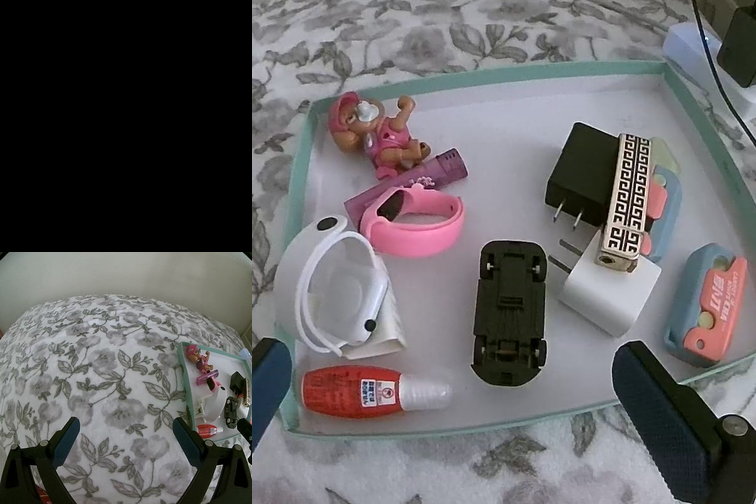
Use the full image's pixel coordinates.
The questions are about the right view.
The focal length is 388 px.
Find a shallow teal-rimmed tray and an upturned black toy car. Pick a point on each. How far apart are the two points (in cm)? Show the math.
Shallow teal-rimmed tray: at (715, 150), depth ≈ 22.6 cm
Upturned black toy car: at (510, 311), depth ≈ 18.2 cm
Difference across the image ≈ 18.8 cm
Depth difference = 22.6 - 18.2 = 4.4 cm
Total distance = √(difference across the image² + depth difference²) = √(18.8² + 4.4²) = 19.3 cm
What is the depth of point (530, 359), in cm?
17.1
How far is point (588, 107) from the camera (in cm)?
27.7
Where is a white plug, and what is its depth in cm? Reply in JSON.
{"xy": [609, 295], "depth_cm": 17.8}
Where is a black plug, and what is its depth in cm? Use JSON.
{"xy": [577, 175], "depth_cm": 21.5}
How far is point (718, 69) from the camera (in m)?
0.262
